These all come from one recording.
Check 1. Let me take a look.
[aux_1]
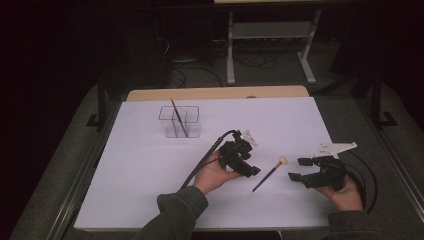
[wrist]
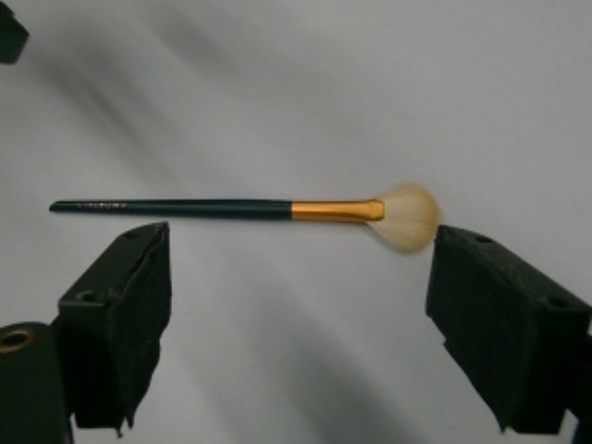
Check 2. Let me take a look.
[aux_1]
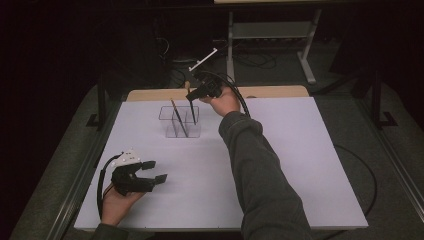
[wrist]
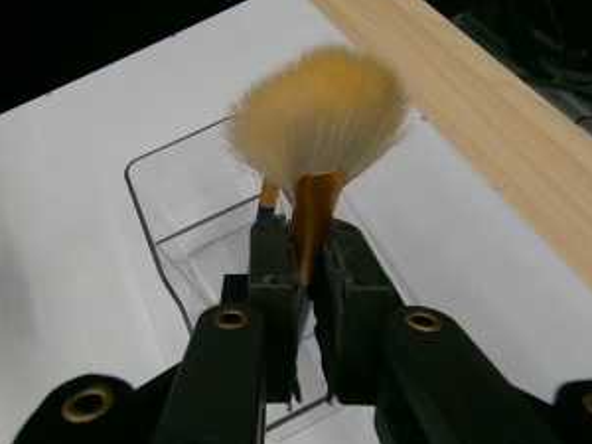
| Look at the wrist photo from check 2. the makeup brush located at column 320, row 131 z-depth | 8.3cm |
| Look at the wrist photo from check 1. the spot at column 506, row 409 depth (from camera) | 7.6cm |
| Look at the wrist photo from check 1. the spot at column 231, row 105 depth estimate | 21.3cm |
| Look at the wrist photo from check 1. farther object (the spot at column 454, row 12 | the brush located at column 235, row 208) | the spot at column 454, row 12 |
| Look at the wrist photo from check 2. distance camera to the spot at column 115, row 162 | 32.6cm |
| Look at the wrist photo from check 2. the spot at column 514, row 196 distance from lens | 32.5cm |
